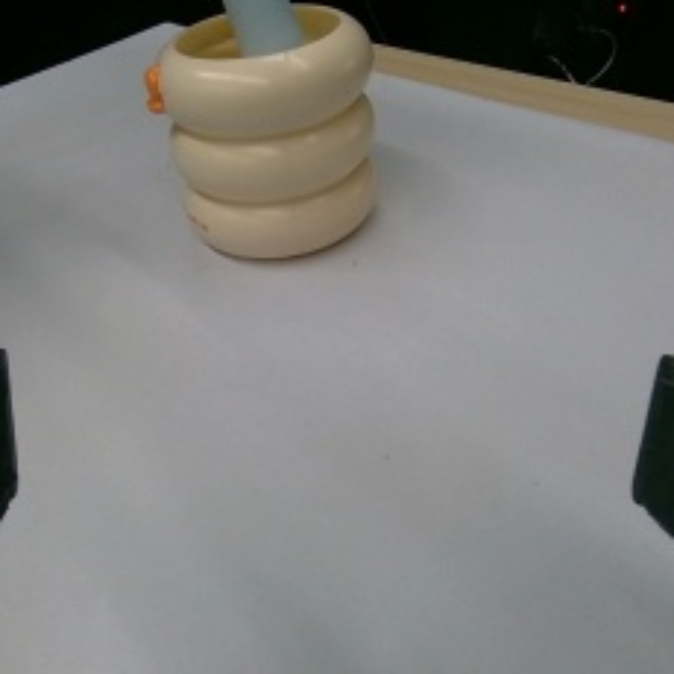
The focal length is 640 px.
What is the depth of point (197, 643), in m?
0.187
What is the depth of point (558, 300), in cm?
27.3
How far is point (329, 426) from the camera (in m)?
0.240
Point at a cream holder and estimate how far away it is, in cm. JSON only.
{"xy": [271, 112], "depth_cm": 27.0}
